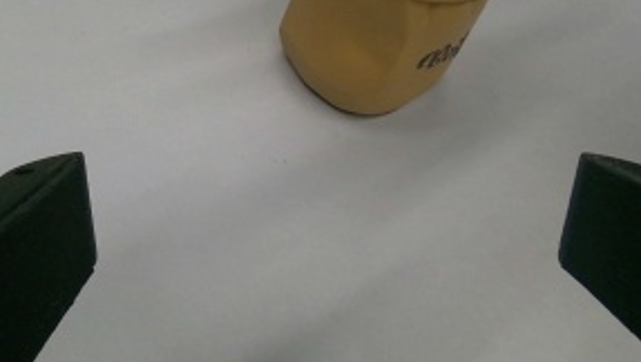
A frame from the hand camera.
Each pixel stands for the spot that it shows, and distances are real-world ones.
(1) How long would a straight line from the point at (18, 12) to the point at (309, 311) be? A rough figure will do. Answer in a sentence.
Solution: The real-world distance between the point at (18, 12) and the point at (309, 311) is approximately 18cm.
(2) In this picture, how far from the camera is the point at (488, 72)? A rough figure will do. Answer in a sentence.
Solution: The range from the camera to the point at (488, 72) is 25cm.
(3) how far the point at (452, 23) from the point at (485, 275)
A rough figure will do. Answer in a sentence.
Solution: Measured in 3D, the distance from the point at (452, 23) to the point at (485, 275) is 10cm.
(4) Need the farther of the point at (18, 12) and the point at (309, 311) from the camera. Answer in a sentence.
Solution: Ranking the point at (18, 12) and the point at (309, 311) by depth, the farther comes out as the point at (18, 12).
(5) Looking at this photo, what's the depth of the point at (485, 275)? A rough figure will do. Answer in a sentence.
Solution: The point at (485, 275) is at a depth of 18cm.
